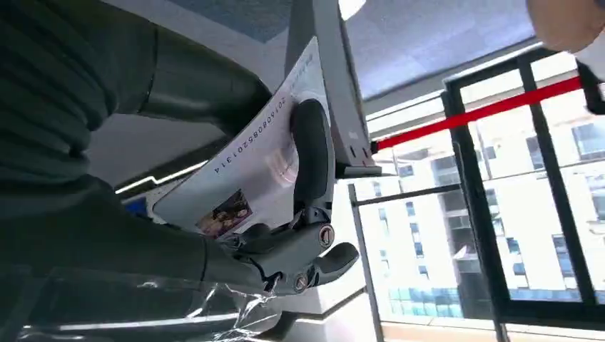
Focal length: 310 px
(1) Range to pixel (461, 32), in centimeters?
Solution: It's about 235.9 cm away.
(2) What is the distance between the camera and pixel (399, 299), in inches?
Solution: Pixel (399, 299) sits about 140.0 in away.
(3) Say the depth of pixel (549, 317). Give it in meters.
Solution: It's roughly 2.566 m from the lens.
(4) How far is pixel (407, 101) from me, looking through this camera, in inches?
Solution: Depth: 135.1 in.
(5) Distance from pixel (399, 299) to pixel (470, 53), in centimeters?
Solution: 270.3 cm
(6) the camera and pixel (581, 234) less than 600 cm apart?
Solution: yes
